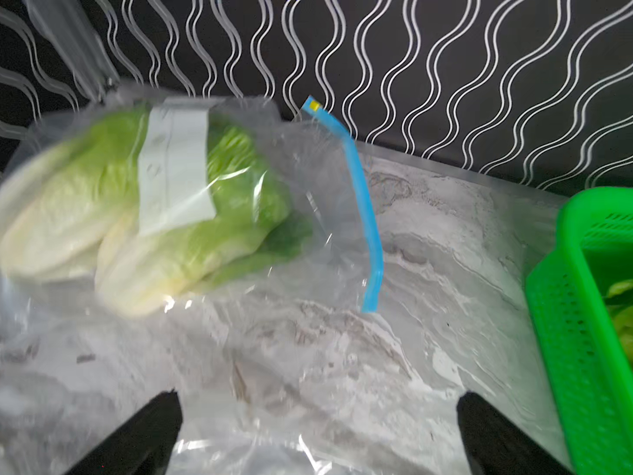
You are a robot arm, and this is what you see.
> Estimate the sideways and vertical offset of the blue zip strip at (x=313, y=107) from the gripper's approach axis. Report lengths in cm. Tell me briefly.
Move 0.9 centimetres to the left and 6.7 centimetres up.
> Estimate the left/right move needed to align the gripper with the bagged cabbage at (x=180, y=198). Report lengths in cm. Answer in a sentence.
The left-right offset of the bagged cabbage at (x=180, y=198) with respect to the end effector is 10.6 centimetres to the left.
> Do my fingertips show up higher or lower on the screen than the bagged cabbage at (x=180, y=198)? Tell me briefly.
In the picture, the fingertips appear lower than the bagged cabbage at (x=180, y=198).
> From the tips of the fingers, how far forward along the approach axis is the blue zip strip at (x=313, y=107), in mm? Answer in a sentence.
Along where the gripper points, the separation between its tips and the blue zip strip at (x=313, y=107) is 375 millimetres.
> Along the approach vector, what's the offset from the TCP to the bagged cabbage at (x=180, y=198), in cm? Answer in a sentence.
Along where the gripper points, the separation between its tips and the bagged cabbage at (x=180, y=198) is 14.9 centimetres.
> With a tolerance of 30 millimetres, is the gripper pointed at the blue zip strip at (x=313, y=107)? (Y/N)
N
